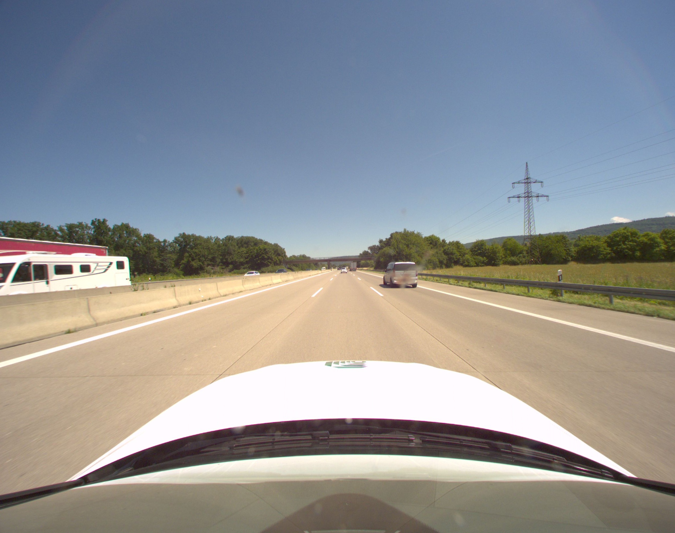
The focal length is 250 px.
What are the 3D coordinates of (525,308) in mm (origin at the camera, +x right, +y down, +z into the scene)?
(6409, 1496, 8813)

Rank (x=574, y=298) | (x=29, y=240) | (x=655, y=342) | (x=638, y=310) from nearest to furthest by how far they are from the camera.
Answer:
(x=655, y=342) < (x=638, y=310) < (x=574, y=298) < (x=29, y=240)

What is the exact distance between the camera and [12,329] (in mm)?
5322

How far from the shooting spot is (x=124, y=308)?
8033 millimetres

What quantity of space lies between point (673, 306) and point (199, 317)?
15.8 m

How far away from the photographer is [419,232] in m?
78.9

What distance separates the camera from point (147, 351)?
15.4 ft

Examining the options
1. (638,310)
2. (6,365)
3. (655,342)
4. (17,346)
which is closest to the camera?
(6,365)

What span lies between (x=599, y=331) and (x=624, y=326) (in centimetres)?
108

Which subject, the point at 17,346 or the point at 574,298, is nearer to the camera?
the point at 17,346

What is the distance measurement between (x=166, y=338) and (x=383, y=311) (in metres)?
6.11

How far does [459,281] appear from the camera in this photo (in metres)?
21.0

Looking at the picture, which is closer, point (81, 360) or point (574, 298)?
point (81, 360)

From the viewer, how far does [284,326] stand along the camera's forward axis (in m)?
6.57

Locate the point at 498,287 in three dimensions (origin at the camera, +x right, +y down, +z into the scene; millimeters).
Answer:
(10353, 1464, 16741)

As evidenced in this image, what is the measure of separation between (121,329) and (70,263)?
12787 millimetres

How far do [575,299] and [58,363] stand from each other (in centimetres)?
1498

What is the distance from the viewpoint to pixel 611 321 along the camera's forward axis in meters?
6.63

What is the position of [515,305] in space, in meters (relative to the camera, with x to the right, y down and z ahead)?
(6.46, 1.50, 9.41)

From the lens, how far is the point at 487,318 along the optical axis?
7.18m

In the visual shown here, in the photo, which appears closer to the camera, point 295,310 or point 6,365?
point 6,365

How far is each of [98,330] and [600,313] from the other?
14.1m

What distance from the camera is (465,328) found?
240 inches
